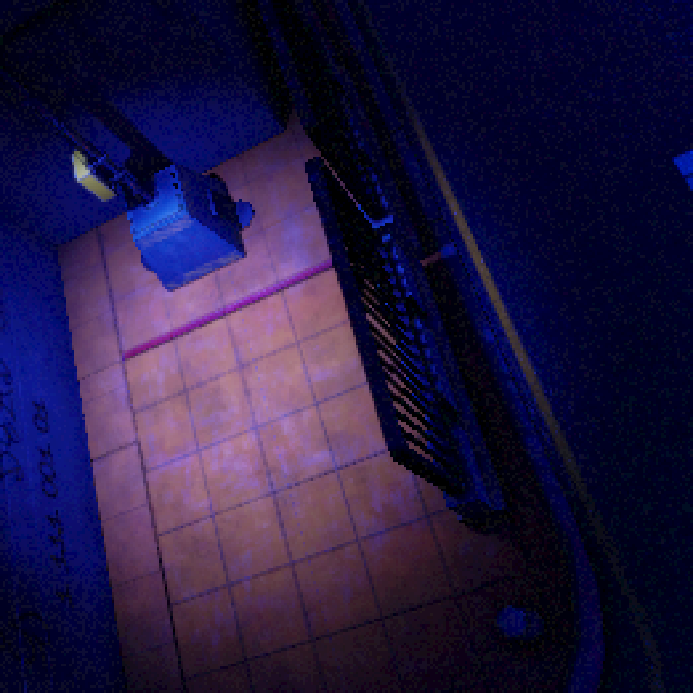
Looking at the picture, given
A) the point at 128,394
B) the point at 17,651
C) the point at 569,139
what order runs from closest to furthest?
the point at 17,651
the point at 569,139
the point at 128,394

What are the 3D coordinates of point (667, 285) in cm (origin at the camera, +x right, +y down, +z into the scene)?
(287, -62, 832)

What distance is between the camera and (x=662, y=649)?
24.8 feet

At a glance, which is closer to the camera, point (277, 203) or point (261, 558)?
point (261, 558)

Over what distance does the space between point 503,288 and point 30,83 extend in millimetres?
5177

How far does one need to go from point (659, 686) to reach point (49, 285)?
746 centimetres

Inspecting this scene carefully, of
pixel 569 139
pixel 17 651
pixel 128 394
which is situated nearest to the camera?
pixel 17 651

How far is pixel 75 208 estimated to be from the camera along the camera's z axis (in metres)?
10.0

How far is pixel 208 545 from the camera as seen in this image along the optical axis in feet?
28.9

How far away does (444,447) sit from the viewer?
23.7ft

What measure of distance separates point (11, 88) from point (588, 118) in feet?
18.9

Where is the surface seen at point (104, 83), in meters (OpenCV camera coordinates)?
(-2.53, -2.74, 8.30)

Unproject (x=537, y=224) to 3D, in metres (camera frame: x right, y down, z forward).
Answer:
(1.86, -1.29, 8.86)

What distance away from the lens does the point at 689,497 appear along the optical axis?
779 centimetres

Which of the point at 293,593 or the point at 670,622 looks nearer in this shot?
the point at 670,622

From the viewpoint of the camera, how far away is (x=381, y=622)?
8.09 m

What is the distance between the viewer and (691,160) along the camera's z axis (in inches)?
337

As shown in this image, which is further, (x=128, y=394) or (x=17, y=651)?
(x=128, y=394)

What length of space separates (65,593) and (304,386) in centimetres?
312

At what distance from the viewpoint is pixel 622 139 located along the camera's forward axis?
8830 millimetres

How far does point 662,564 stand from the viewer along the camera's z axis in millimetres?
7724

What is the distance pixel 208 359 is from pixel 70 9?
400cm

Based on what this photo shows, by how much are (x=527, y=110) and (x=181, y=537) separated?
5813 mm
